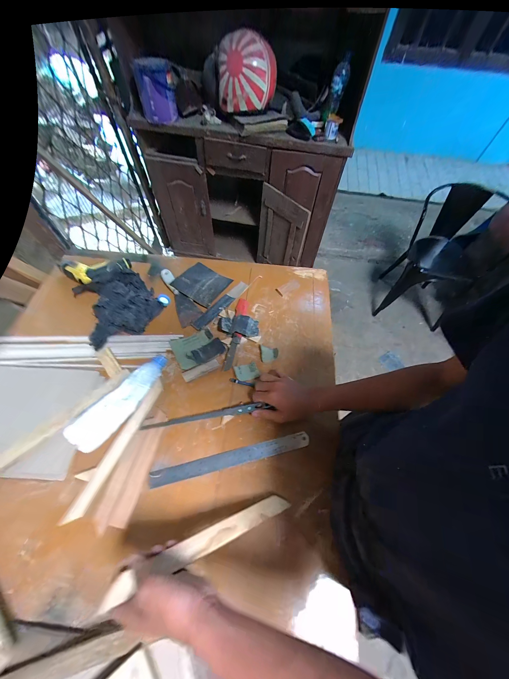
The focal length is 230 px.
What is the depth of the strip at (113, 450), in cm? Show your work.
Opposite edges: (161, 382), (67, 524)
Physical size ≈ 34.4 cm
Size in the image = √((161 − 67)² + (524 − 382)²) = 170 px
Distance = focal length × physical size ÷ size in the image = 230 × 34.4 ÷ 170 = 46.5 cm
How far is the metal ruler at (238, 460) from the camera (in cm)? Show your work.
Opposite edges: (148, 480), (309, 439)
Physical size ≈ 33.9 cm
Size in the image = √((309 − 148)² + (480 − 439)²) = 166 px
Distance = focal length × physical size ÷ size in the image = 230 × 33.9 ÷ 166 = 47.0 cm
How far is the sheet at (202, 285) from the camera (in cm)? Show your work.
Opposite edges: (171, 285), (232, 279)
Physical size ≈ 18.3 cm
Size in the image = √((232 − 171)² + (285 − 279)²) = 61 px
Distance = focal length × physical size ÷ size in the image = 230 × 18.3 ÷ 61 = 69.0 cm
